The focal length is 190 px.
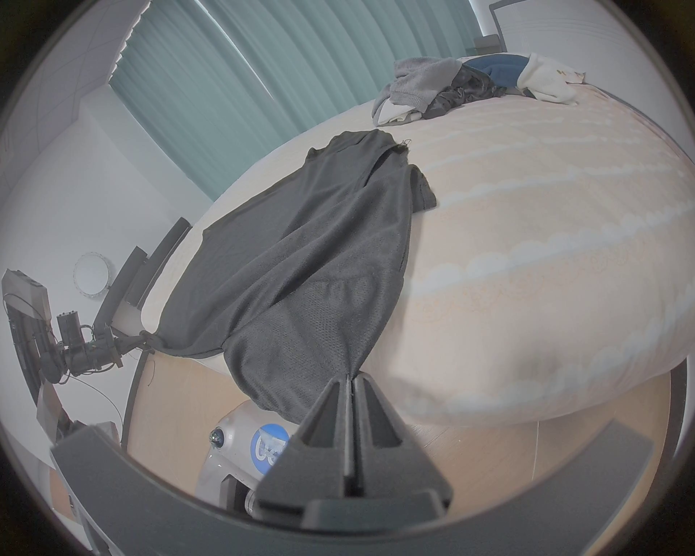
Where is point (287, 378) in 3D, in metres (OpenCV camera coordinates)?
(-0.042, 0.070, 0.118)

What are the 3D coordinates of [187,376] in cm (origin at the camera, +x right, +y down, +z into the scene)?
(-104.2, 63.8, 90.0)

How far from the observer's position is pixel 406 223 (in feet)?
0.453

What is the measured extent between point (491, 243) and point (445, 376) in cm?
8.9

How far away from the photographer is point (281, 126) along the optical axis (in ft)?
4.497

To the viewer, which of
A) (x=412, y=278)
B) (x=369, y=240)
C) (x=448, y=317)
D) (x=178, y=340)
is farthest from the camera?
(x=178, y=340)

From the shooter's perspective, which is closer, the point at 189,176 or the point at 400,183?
the point at 400,183

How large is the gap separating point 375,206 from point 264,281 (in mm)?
128

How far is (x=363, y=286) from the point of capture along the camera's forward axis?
0.123 metres

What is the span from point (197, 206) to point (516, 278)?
2.919 m

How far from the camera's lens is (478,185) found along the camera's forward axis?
0.453 ft

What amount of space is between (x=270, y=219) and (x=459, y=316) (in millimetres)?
285

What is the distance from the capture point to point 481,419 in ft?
0.245

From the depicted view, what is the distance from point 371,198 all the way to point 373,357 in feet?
0.447

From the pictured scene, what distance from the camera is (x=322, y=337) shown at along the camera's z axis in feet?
0.380

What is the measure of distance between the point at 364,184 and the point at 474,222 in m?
0.131

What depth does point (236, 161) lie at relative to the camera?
1.689m

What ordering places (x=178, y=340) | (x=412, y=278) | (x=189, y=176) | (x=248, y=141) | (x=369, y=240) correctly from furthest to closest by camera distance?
(x=189, y=176) → (x=248, y=141) → (x=178, y=340) → (x=369, y=240) → (x=412, y=278)

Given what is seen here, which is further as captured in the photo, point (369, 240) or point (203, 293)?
point (203, 293)

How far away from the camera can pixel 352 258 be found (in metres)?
0.144

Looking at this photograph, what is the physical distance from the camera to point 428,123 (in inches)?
10.73

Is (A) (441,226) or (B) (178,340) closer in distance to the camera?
(A) (441,226)

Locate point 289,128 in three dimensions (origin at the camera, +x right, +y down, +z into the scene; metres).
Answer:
(-0.527, -1.363, 1.383)
